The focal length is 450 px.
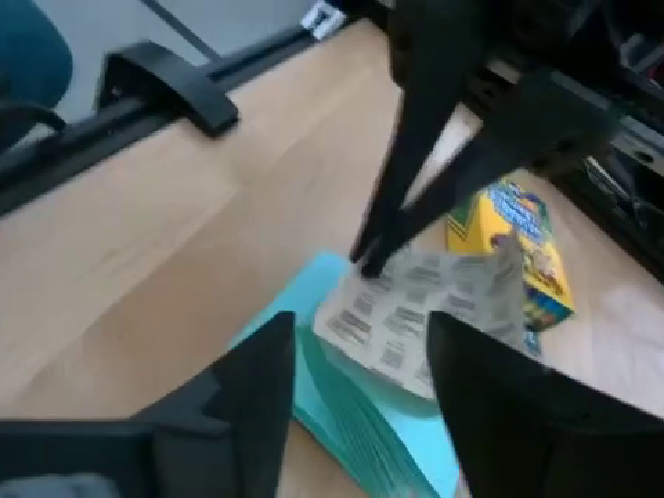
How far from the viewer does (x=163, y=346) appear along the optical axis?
0.145 m

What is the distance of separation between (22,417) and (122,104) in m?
0.133

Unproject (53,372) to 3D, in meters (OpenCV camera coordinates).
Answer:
(-0.079, 0.035, 0.124)

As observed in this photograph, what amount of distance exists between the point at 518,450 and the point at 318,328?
7.5 cm

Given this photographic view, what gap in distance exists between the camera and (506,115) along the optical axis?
0.129 metres

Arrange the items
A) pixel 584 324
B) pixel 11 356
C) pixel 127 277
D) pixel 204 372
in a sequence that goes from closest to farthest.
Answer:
pixel 204 372
pixel 11 356
pixel 127 277
pixel 584 324

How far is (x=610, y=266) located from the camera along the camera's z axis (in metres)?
0.402

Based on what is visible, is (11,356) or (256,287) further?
(256,287)

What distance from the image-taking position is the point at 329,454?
0.516 ft

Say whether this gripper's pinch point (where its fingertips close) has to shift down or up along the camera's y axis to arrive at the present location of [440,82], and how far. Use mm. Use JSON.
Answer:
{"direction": "up", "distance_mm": 68}

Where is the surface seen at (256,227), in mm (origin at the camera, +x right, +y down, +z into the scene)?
(-33, -9, 196)

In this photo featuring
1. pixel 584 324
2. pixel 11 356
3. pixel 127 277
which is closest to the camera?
pixel 11 356

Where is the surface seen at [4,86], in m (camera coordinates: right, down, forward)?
(-0.096, -0.048, 0.128)

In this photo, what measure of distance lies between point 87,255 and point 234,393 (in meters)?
0.109

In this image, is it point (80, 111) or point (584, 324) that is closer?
point (80, 111)

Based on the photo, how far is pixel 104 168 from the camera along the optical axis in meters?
0.170

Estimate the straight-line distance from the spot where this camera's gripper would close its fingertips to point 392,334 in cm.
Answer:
3.7

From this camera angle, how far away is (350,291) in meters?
0.149

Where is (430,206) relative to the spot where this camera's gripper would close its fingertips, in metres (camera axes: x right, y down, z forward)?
(0.024, -0.032, 0.033)

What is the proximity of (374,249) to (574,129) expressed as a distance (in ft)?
0.218

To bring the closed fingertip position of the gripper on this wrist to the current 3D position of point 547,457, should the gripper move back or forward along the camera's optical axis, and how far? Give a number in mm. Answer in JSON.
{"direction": "back", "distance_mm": 49}

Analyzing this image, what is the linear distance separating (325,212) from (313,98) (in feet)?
0.307

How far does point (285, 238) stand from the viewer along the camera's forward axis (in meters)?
0.203

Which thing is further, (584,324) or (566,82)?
(584,324)

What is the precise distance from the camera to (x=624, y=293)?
1.261 ft

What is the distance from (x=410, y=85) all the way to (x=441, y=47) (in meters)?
0.013

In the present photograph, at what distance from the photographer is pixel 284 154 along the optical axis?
236 mm
